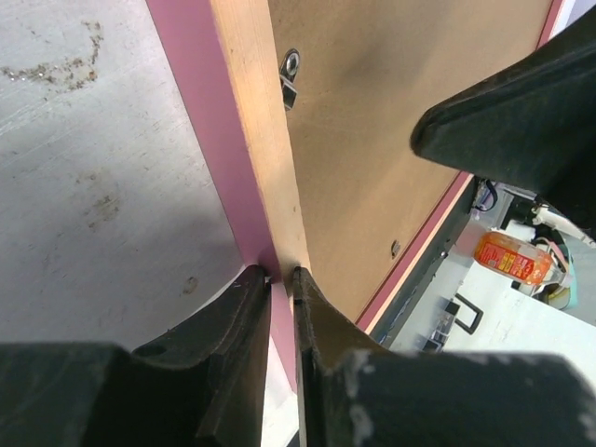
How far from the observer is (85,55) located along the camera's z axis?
0.253 feet

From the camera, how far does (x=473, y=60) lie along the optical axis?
10.41 inches

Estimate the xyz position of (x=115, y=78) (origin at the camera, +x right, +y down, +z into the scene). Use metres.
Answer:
(-0.038, -0.030, 0.084)

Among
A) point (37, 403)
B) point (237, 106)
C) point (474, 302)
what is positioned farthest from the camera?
point (474, 302)

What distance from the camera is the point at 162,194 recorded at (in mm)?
107

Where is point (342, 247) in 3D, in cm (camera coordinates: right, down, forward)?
(2.3, 1.3, 21.4)

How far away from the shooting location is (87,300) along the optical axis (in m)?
0.101

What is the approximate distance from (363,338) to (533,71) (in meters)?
0.092

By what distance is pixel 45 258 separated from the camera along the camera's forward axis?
0.087 m

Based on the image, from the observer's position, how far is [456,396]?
31 millimetres

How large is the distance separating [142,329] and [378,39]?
0.139 metres

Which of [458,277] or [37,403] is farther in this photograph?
[458,277]

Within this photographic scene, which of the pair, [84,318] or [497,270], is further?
[497,270]

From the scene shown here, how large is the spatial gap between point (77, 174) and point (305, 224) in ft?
0.338

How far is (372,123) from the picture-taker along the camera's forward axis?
18.7cm

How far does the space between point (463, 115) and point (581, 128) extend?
0.055 metres

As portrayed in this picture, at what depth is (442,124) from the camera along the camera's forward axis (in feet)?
0.379

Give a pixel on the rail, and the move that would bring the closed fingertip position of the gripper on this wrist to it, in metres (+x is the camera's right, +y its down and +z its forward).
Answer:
(253, 140), offset (-0.004, -0.040, -0.047)
